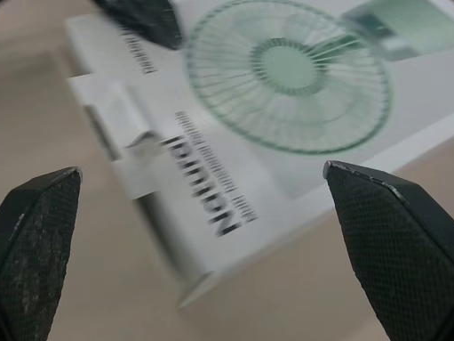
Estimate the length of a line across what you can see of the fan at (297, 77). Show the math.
Actual size ≈ 11.2 cm
Opposite edges: (187, 52), (390, 99)
Apparent size = √((390 - 187)² + (99 - 52)²) = 208 px
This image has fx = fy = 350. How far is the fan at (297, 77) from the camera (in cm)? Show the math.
Distance from the camera = focal length · actual size / apparent size = 350 · 11.2 / 208 = 18.8 cm
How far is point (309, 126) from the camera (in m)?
0.171
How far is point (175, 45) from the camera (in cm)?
18.8
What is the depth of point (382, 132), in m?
0.174
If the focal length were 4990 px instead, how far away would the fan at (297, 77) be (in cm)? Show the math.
Distance from the camera = focal length · actual size / apparent size = 4990 · 11.2 / 208 = 268.7 cm
